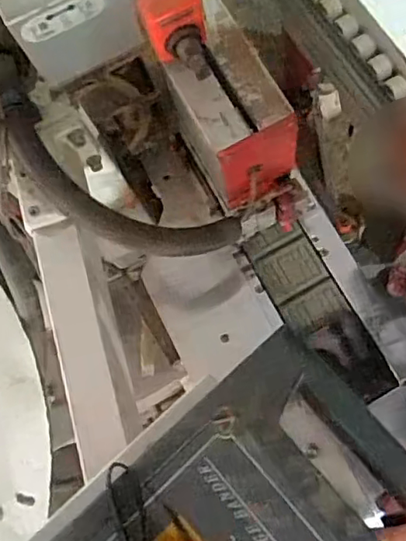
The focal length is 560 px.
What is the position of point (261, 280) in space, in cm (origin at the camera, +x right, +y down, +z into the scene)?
(7.5, 1.1, 71.3)

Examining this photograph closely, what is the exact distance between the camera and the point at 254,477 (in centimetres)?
35.6

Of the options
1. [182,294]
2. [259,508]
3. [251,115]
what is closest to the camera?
[259,508]

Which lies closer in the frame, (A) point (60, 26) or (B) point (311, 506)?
(B) point (311, 506)

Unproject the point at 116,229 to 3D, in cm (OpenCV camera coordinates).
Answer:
(-7.7, -3.8, 50.8)

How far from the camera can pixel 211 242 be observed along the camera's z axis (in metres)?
0.558

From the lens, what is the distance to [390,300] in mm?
1542

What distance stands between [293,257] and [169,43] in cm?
34.0

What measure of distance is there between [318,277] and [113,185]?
0.946 ft

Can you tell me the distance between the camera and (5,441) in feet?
2.328

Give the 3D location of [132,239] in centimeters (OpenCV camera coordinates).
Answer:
(-6.3, -3.0, 51.3)

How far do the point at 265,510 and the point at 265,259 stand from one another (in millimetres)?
400

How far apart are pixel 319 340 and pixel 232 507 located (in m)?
0.351

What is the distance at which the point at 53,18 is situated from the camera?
437 millimetres

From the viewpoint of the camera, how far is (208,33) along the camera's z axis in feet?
1.695

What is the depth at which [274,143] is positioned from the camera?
0.512 metres

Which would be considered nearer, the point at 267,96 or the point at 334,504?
the point at 334,504

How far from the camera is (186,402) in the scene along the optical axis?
0.404 meters

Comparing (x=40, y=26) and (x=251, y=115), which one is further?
(x=251, y=115)

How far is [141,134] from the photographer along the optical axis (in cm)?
65.3

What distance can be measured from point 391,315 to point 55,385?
0.924 metres

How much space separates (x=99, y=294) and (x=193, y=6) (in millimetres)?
272

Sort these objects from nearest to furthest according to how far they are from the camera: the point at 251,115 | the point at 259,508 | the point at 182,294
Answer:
the point at 259,508 → the point at 251,115 → the point at 182,294
